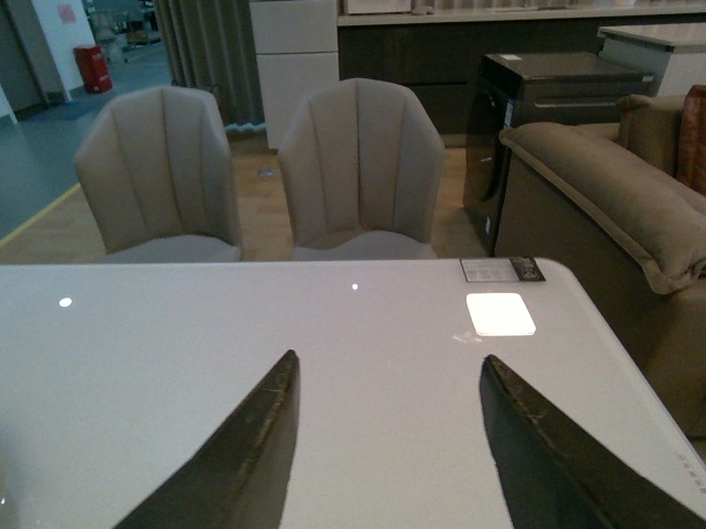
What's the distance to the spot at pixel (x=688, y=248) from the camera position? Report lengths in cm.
Approximately 91.8 centimetres.
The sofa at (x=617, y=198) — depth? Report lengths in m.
Approximately 1.103 metres.
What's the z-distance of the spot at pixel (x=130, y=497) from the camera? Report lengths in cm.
Approximately 44.6 centimetres.
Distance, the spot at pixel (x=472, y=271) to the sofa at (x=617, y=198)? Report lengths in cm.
Approximately 56.8 centimetres.
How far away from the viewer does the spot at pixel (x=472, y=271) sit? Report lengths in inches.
Approximately 31.8 inches.
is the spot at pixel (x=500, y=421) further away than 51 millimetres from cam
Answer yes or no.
Yes.
